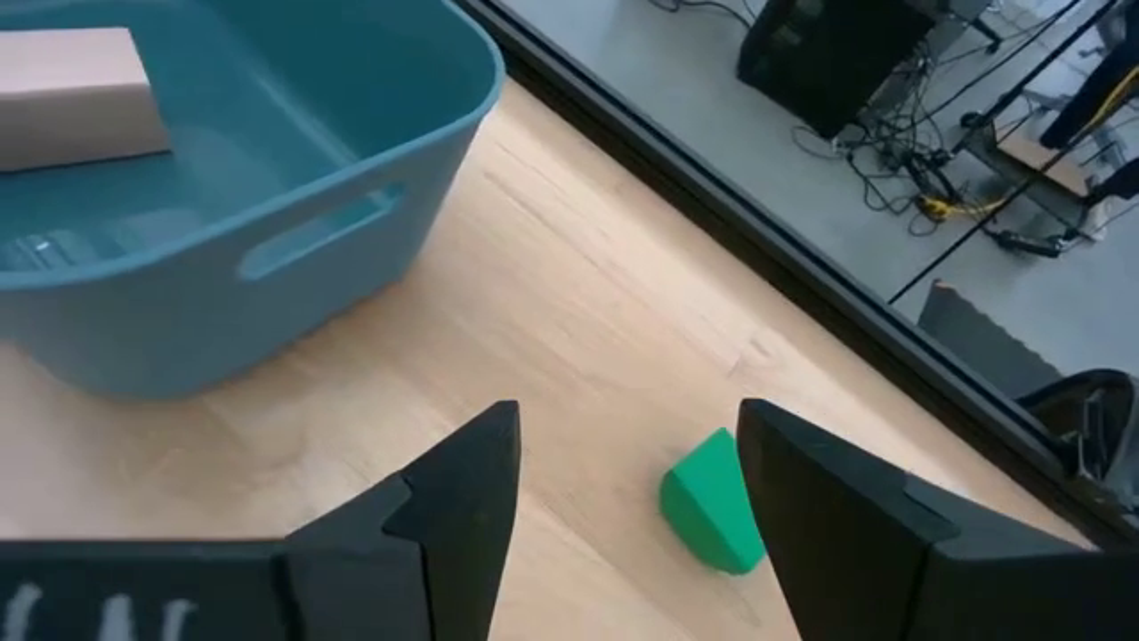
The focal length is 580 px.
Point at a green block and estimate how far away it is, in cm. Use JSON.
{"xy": [710, 504], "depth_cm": 17.8}
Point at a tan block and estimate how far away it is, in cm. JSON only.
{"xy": [72, 97], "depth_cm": 17.4}
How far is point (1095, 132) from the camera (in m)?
2.460
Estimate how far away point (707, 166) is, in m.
0.283
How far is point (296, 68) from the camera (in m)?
0.226
